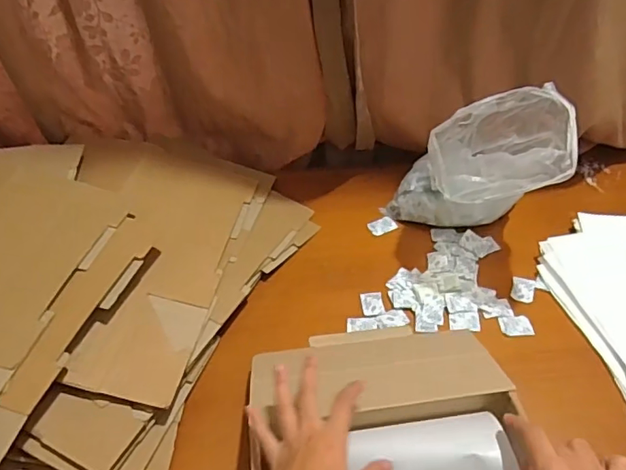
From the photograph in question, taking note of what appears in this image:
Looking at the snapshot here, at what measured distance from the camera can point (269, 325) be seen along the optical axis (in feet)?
2.317

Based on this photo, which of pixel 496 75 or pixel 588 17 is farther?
pixel 496 75

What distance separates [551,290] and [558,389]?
14.4 centimetres

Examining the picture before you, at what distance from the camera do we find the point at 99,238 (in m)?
0.674

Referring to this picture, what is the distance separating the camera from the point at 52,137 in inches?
32.92

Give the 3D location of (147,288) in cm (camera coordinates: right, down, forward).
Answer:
(-21.1, 6.8, 67.5)

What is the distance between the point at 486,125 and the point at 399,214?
195 millimetres

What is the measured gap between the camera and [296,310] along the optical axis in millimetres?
726

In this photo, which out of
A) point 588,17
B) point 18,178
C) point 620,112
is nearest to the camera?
point 588,17

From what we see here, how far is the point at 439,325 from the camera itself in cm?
68.9

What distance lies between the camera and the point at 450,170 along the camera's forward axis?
744mm

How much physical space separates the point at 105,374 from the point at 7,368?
94 millimetres

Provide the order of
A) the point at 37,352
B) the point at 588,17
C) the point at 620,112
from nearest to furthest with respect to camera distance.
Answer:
1. the point at 37,352
2. the point at 588,17
3. the point at 620,112

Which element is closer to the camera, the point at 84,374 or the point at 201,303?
the point at 84,374

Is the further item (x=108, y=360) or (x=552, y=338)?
(x=552, y=338)

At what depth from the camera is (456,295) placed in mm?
714

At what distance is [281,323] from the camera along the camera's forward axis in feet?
2.330

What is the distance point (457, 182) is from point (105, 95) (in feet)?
1.892

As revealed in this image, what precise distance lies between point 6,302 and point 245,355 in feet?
0.917

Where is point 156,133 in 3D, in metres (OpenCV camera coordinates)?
(-0.270, -0.176, 0.913)

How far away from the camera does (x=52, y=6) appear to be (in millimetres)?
727

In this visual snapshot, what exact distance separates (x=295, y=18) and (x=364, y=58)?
10.9 centimetres

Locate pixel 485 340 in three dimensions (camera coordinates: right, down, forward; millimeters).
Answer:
(225, 138, 680)
